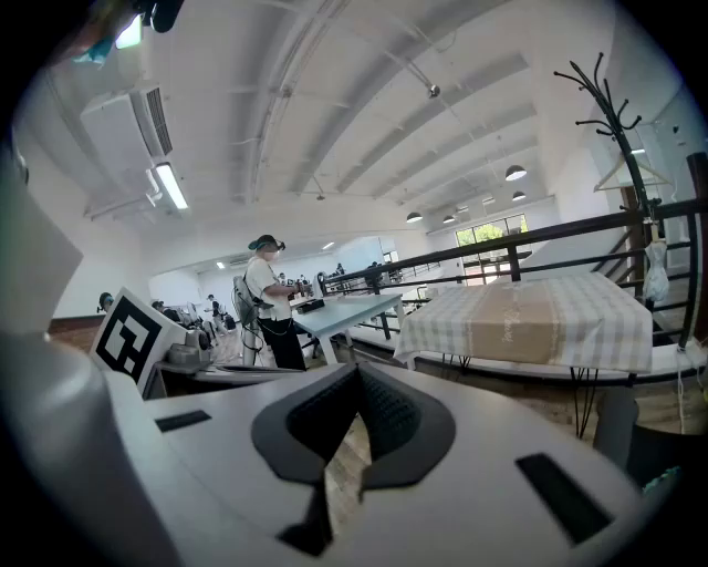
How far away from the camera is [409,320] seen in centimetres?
80.5

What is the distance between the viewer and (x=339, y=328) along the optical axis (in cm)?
104.3

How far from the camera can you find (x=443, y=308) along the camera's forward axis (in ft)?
2.574

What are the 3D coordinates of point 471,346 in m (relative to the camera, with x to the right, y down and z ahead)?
(0.459, 0.261, 0.565)

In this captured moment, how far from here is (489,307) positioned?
0.613 metres

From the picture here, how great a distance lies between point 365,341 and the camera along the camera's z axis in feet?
7.027

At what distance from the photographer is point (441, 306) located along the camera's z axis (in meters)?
0.823

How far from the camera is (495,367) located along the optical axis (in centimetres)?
94.5

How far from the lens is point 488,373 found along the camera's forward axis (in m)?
0.950

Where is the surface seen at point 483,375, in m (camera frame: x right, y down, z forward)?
(0.965, 0.724, 0.985)

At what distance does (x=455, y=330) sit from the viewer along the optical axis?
0.618 meters
